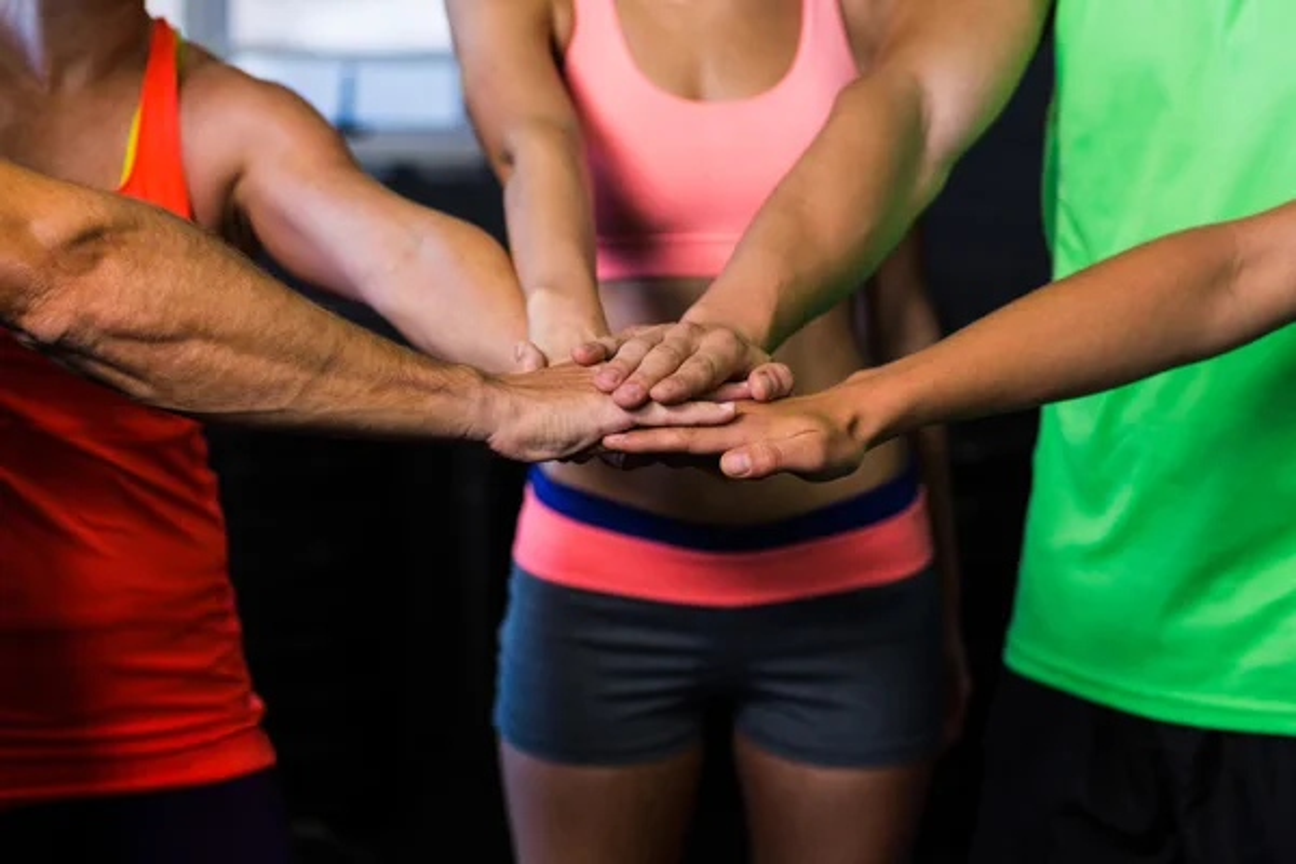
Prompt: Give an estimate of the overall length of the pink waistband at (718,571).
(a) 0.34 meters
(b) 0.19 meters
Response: (a)

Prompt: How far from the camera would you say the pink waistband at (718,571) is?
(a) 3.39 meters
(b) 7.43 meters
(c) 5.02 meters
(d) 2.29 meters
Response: (d)

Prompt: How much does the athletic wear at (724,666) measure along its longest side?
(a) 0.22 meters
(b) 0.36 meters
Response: (b)

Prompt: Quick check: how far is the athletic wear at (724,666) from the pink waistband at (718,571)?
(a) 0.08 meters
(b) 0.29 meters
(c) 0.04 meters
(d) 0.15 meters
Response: (a)

